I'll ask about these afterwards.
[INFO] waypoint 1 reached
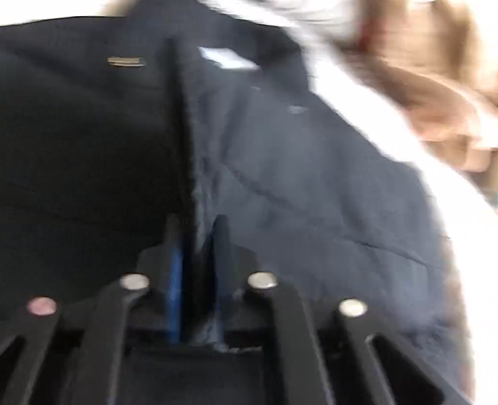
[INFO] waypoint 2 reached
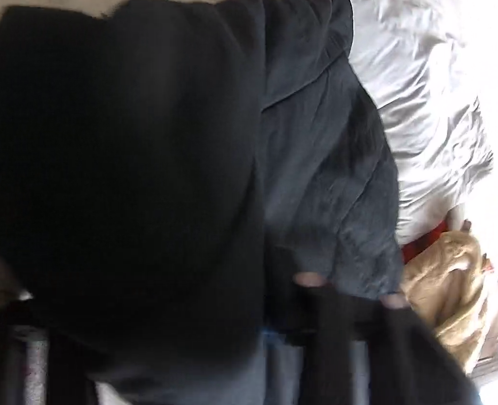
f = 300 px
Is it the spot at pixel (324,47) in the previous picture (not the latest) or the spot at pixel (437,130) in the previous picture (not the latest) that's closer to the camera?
the spot at pixel (437,130) in the previous picture (not the latest)
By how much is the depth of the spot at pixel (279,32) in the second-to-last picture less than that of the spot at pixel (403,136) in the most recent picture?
257 mm
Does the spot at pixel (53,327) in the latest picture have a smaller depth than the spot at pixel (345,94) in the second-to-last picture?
yep
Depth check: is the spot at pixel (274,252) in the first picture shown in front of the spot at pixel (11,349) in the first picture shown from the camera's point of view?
nope
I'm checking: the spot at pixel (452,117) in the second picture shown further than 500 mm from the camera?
yep
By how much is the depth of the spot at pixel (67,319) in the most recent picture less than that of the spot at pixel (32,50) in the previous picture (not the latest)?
125 mm
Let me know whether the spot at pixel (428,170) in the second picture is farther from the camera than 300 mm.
yep
